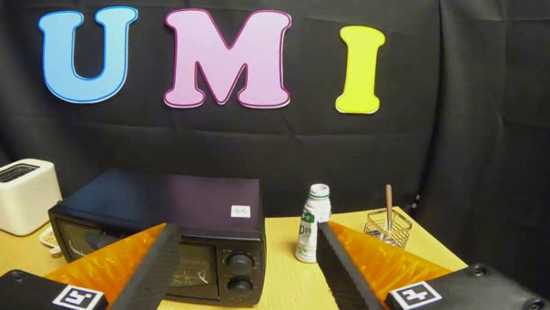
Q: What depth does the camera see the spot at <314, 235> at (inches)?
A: 22.8 in
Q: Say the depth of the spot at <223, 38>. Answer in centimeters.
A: 75.3 cm
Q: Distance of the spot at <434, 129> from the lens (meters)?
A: 0.999 m
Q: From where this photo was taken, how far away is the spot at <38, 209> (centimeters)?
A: 55.6 cm
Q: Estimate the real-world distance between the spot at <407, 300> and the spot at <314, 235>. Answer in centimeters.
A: 52.5 cm
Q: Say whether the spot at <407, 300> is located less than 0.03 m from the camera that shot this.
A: no
